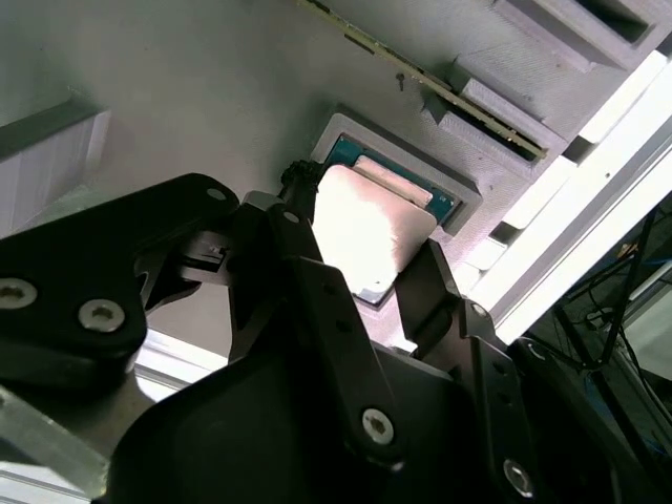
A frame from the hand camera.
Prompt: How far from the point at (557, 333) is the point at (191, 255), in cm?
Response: 129.4

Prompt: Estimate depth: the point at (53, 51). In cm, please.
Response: 13.4

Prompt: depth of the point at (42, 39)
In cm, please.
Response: 13.2

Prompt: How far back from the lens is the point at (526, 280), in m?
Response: 0.180

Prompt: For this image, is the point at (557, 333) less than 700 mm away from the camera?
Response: no

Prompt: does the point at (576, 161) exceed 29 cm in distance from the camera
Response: no

